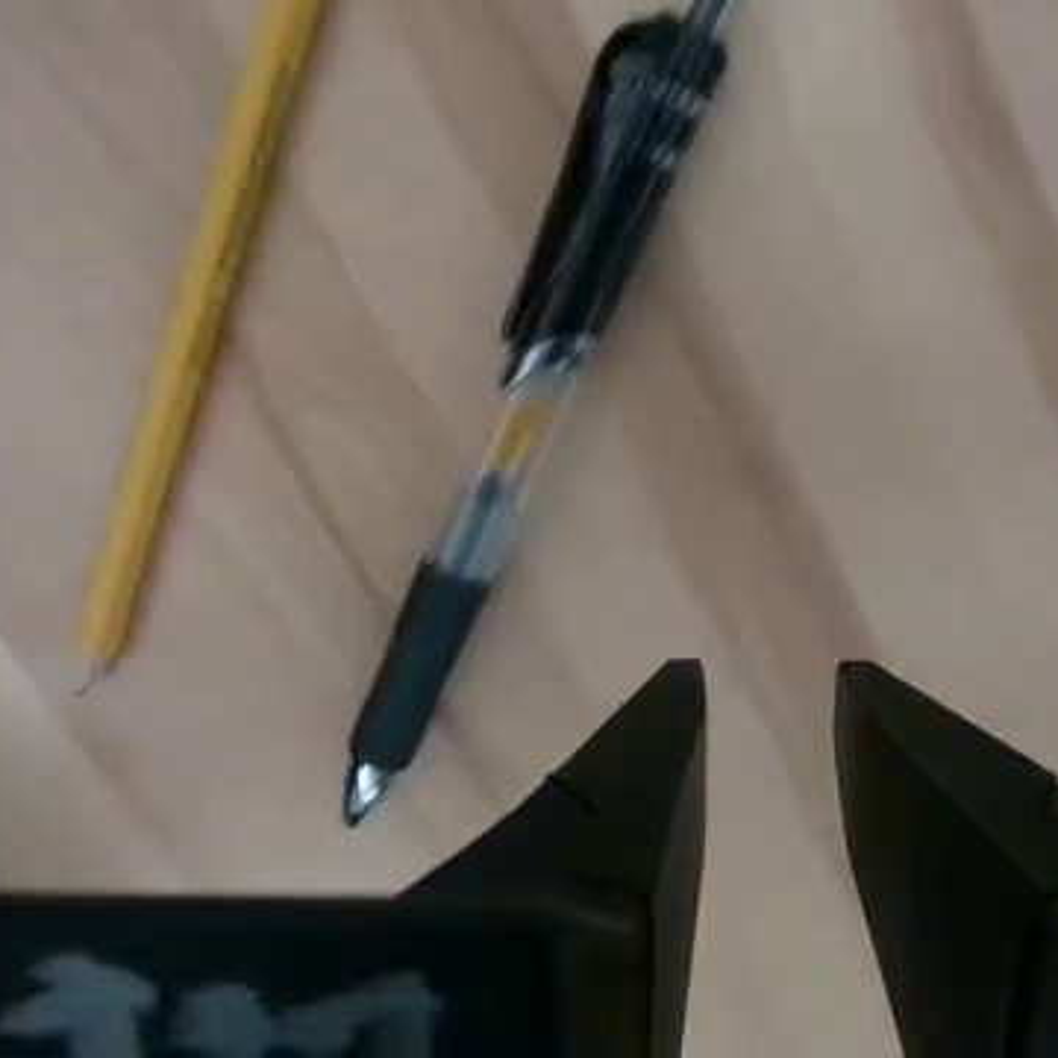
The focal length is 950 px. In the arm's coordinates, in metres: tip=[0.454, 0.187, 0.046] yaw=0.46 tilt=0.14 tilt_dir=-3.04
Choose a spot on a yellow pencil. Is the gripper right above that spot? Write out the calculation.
Yellow pencil: pixel (201, 324)
Spot straight below the gripper: (777, 565)
Error right in the picture ≈ -0.088 m
Error up in the picture ≈ 0.037 m
Picture right, in the arm's axes = (cos(yaw), sin(yaw)) = (cos(0.46), sin(0.46)) = (0.896, 0.444)
Picture up, in the arm's axes = (-sin(yaw), cos(yaw)) = (-0.444, 0.896)
Move = error right * picture right + error up * picture up = -0.088 * (0.896, 0.444) + 0.037 * (-0.444, 0.896) = (-0.095, -0.006) m
Target = tip + move = (0.454, 0.187) + (-0.095, -0.006) = (0.359, 0.181) m
Length of the move = sqrt((-0.095)^2 + (-0.006)^2) = 0.095 m
Lined up (within 0.02 m)? 0.095 >= 0.02, so no
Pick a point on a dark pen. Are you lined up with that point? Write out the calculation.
Dark pen: pixel (515, 412)
Spot straight below the gripper: (777, 565)
Error right in the picture ≈ -0.039 m
Error up in the picture ≈ 0.025 m
Picture right, in the arm's axes = (cos(yaw), sin(yaw)) = (cos(0.46), sin(0.46)) = (0.896, 0.444)
Picture up, in the arm's axes = (-sin(yaw), cos(yaw)) = (-0.444, 0.896)
Move = error right * picture right + error up * picture up = -0.039 * (0.896, 0.444) + 0.025 * (-0.444, 0.896) = (-0.046, 0.005) m
Target = tip + move = (0.454, 0.187) + (-0.046, 0.005) = (0.408, 0.192) m
Length of the move = sqrt((-0.046)^2 + 0.005^2) = 0.046 m
Lined up (within 0.02 m)? 0.046 >= 0.02, so no
